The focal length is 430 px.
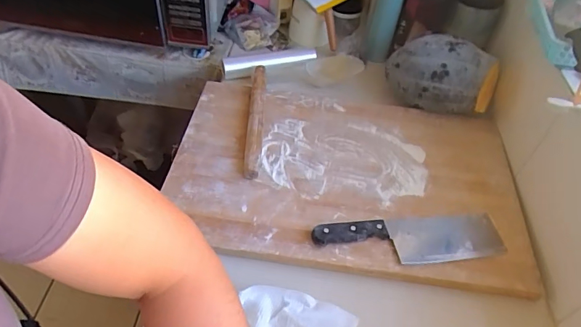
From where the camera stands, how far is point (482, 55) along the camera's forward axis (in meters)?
0.779

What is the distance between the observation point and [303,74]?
0.901 m

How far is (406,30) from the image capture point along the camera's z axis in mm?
897

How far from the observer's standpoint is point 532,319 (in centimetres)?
59.0

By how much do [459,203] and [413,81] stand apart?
0.806 feet

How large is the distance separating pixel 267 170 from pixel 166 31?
0.426 meters

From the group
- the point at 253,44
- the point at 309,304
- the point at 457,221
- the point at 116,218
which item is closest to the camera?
the point at 116,218

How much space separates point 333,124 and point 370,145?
84 millimetres

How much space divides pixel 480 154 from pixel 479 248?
205mm

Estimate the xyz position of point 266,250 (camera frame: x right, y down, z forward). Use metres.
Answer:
(-0.035, 0.124, 0.613)

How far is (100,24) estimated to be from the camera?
94.0 cm

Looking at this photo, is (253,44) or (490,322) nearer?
(490,322)

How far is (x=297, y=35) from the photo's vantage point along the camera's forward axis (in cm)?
99.8

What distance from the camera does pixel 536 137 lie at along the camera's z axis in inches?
28.41

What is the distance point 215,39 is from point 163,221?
76.9cm

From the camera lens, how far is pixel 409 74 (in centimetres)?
80.5

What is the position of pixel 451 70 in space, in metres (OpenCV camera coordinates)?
(0.286, -0.166, 0.765)

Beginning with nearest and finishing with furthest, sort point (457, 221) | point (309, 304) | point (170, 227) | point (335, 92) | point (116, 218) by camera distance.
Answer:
point (116, 218)
point (170, 227)
point (309, 304)
point (457, 221)
point (335, 92)

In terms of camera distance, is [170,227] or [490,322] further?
[490,322]

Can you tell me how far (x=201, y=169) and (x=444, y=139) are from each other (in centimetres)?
44.2

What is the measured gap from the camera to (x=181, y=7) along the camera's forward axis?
870 millimetres

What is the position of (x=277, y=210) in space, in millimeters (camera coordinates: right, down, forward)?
(-20, 73, 662)

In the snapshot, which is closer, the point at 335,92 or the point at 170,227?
the point at 170,227
